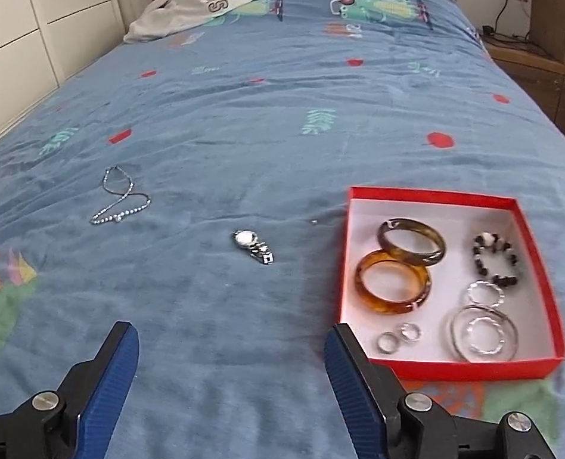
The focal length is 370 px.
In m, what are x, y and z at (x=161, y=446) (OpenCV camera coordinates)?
(-0.091, 0.174, 0.243)

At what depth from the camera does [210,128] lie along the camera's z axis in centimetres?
59.3

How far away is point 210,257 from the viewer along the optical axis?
15.11 inches

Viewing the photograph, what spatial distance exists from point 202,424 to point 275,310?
0.395 ft

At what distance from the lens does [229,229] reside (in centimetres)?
41.3

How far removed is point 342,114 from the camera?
0.608m

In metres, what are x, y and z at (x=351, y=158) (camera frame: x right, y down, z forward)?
(0.099, -0.099, 0.502)

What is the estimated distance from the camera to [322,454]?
23.6 cm

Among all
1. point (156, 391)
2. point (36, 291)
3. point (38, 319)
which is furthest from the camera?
point (36, 291)

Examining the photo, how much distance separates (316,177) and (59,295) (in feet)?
1.144

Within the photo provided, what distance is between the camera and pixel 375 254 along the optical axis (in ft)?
1.190

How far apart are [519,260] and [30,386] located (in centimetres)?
52.2

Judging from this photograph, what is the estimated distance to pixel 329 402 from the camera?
26.4 cm

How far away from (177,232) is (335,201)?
0.189 m

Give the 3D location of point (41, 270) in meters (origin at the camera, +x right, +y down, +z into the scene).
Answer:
(-0.300, 0.051, 0.386)

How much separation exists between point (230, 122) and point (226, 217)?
0.245 m

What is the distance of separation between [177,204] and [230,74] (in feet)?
1.594

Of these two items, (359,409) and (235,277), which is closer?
(359,409)

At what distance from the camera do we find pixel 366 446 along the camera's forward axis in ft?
0.243

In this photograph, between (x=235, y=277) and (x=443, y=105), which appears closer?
(x=235, y=277)

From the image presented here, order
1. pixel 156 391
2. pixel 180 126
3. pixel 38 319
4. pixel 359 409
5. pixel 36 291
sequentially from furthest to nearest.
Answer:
pixel 180 126 → pixel 36 291 → pixel 38 319 → pixel 156 391 → pixel 359 409

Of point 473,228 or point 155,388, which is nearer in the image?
point 155,388

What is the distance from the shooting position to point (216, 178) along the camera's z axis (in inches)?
18.89
